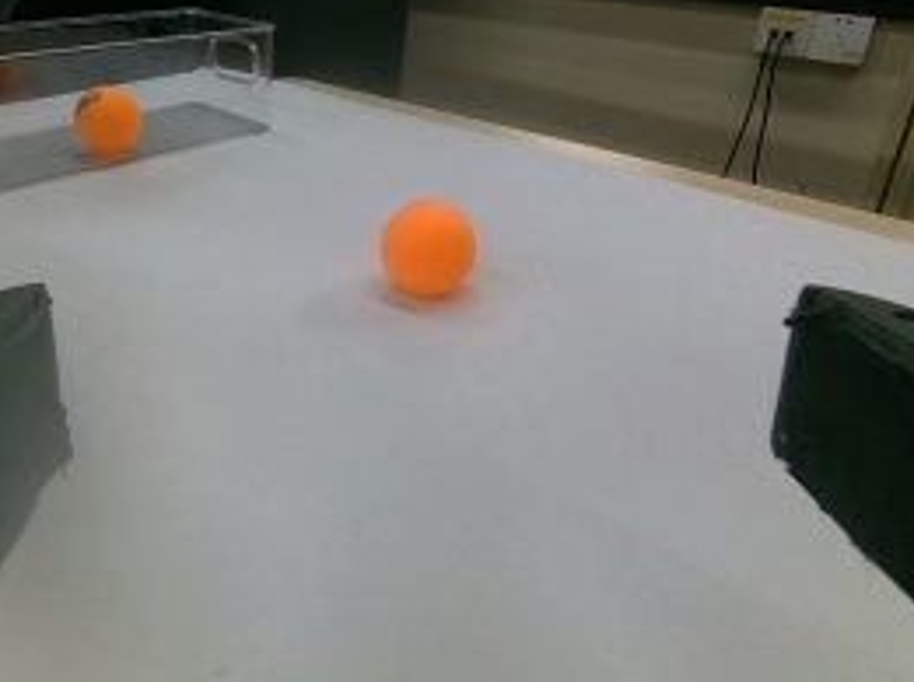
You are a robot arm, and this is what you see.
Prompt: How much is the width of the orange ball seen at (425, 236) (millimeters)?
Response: I'd say 37 mm.

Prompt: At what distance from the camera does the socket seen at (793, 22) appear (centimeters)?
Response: The depth is 133.3 cm.

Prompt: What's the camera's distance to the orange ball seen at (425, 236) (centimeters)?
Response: Roughly 30.4 cm from the viewpoint.

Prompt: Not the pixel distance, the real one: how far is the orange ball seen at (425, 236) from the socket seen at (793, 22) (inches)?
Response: I'd say 52.9 in.

